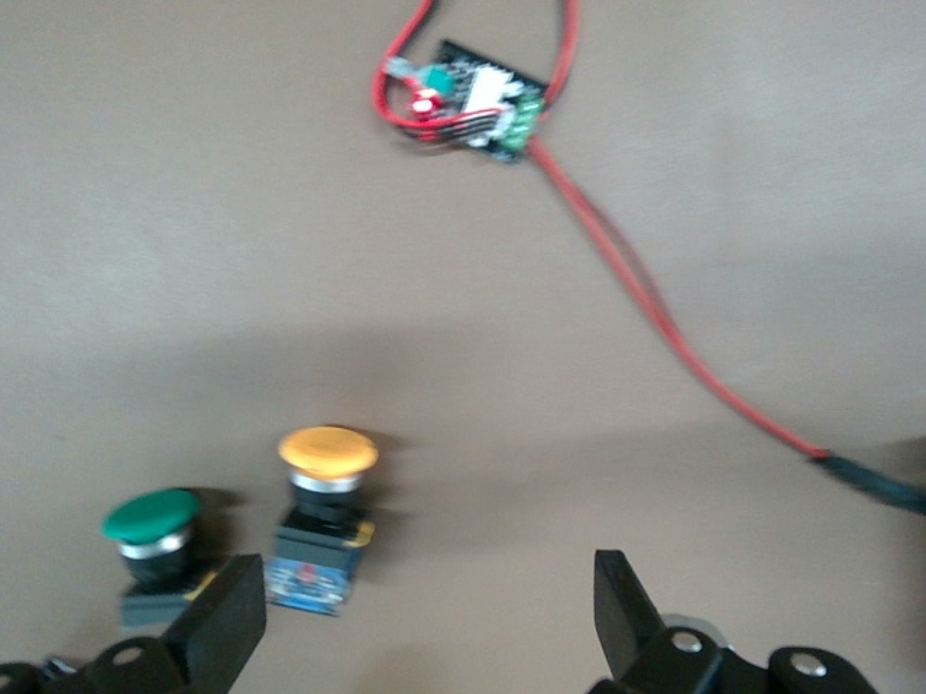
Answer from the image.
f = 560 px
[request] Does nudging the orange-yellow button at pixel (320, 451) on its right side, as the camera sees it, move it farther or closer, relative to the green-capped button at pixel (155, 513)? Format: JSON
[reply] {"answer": "closer"}
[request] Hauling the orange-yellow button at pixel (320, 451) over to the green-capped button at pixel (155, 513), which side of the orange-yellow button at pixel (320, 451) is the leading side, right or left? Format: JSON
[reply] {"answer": "left"}
